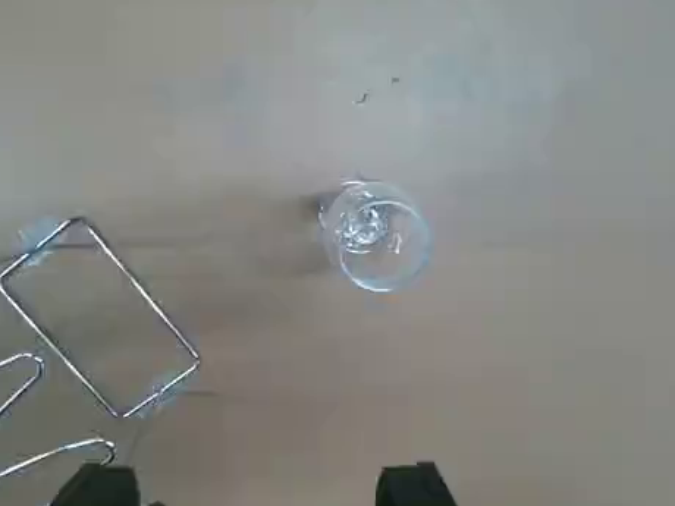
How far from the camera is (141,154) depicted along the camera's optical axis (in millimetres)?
551

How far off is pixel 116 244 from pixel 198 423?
215mm

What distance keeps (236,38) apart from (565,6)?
1.008 ft

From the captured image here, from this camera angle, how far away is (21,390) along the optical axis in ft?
1.919

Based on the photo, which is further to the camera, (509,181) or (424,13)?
(509,181)

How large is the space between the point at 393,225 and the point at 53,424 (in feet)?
1.413

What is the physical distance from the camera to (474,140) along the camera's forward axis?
574 mm

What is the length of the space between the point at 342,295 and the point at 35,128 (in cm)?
34.5

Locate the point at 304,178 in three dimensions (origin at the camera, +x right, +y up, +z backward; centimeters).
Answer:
(-3.3, 7.3, -56.8)

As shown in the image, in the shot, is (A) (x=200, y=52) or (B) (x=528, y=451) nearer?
(A) (x=200, y=52)

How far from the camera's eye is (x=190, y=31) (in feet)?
1.754

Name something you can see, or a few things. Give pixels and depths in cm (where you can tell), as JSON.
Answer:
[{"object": "table", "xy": [558, 84], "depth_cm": 57.0}, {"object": "wire goblet rack", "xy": [16, 363]}]

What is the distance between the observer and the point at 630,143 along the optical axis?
0.586 meters

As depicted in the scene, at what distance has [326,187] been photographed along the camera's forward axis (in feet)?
1.874

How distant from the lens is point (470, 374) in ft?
2.036

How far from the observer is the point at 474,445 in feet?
2.093

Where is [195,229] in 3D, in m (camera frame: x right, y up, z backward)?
(-0.143, 0.023, -0.569)

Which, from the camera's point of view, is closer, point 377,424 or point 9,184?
point 9,184
